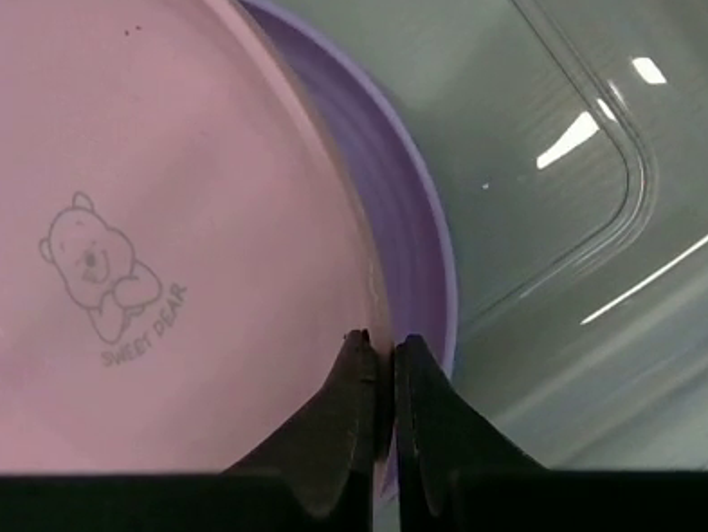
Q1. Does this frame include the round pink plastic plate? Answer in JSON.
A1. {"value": true}

